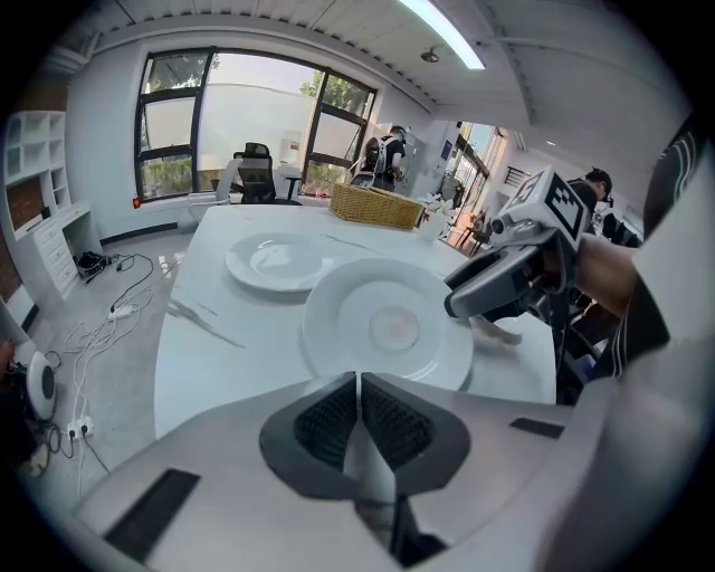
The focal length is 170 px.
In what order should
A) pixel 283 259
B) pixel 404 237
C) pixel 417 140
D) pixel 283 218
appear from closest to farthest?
pixel 283 259
pixel 283 218
pixel 404 237
pixel 417 140

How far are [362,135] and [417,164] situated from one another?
3.721 ft

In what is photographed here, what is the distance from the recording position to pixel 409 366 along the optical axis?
13.1 centimetres

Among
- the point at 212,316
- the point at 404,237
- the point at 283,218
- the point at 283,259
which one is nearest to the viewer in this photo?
the point at 212,316

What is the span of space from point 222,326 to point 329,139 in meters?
3.366

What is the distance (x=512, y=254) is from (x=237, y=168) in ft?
5.433

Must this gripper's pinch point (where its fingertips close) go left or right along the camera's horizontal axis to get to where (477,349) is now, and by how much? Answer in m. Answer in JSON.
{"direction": "right", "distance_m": 0.137}

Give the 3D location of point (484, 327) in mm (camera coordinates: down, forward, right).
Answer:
(58, 208, 186)

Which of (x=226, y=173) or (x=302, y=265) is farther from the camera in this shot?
(x=226, y=173)

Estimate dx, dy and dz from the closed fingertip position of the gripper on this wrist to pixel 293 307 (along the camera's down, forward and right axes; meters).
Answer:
(-0.035, 0.045, -0.068)

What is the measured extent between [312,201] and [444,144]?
3.296 meters

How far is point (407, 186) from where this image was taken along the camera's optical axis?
276.8 cm

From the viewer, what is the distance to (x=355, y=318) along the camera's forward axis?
0.509 ft

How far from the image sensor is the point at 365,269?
0.580 feet

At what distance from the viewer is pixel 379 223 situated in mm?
518

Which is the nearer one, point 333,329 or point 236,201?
point 333,329

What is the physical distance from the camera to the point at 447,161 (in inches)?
126.41

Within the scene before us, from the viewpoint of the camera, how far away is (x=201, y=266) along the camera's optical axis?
16.2 centimetres

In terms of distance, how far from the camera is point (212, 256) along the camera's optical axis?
0.183 m

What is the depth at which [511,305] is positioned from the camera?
0.480 ft

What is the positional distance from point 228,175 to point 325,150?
6.673 feet

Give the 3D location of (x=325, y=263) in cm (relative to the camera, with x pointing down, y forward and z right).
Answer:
(-3.5, 23.3, -4.3)

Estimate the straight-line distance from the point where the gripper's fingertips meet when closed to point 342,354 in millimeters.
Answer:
32

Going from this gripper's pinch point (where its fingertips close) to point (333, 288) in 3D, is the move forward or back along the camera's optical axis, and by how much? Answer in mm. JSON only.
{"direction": "forward", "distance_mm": 48}

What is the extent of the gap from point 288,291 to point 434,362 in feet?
0.494

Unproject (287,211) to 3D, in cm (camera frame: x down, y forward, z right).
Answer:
(-20.2, 40.2, -18.0)
